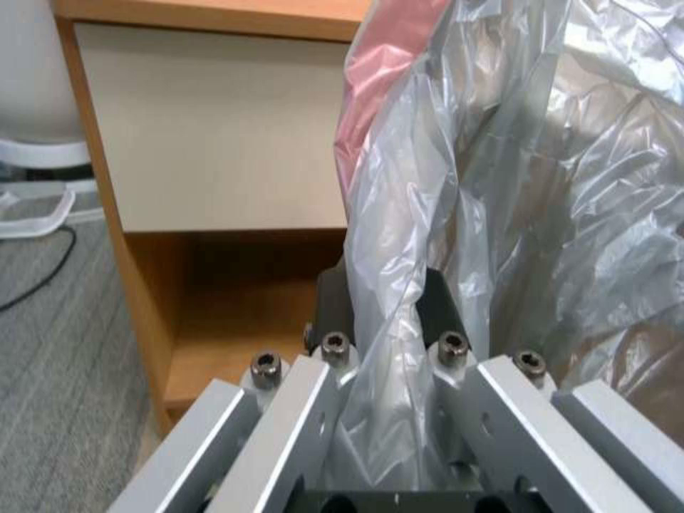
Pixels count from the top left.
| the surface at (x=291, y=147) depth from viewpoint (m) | 0.339 |
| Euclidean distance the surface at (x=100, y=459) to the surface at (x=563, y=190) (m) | 0.586 |
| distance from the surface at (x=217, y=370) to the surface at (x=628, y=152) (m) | 0.497 |
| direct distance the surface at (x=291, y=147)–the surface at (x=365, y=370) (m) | 0.268 |
